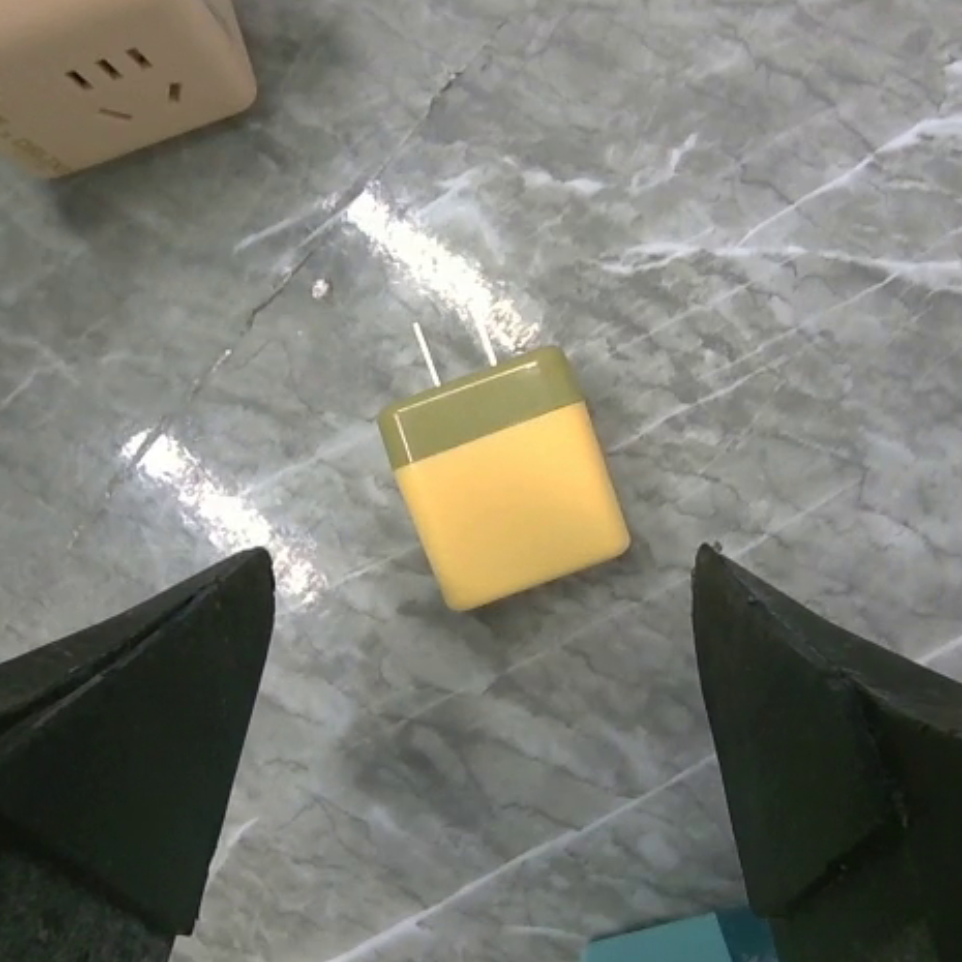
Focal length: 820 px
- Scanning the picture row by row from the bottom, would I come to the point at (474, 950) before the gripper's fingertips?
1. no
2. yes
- 2. yes
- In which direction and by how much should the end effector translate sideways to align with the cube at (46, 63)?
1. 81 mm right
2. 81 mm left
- 2. 81 mm left
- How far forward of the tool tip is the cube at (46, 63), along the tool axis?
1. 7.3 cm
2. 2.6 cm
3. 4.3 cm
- 1. 7.3 cm
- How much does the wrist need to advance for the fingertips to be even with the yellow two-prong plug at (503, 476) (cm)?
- 2.2 cm.
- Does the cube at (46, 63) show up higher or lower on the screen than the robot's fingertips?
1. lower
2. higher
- 2. higher
